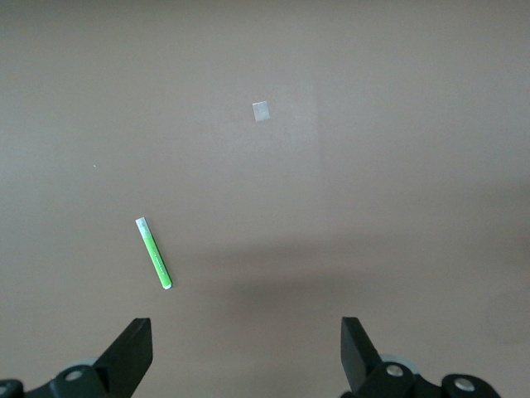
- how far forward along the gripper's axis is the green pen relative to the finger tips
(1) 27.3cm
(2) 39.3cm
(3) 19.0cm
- (2)
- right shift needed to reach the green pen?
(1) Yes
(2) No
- (2)
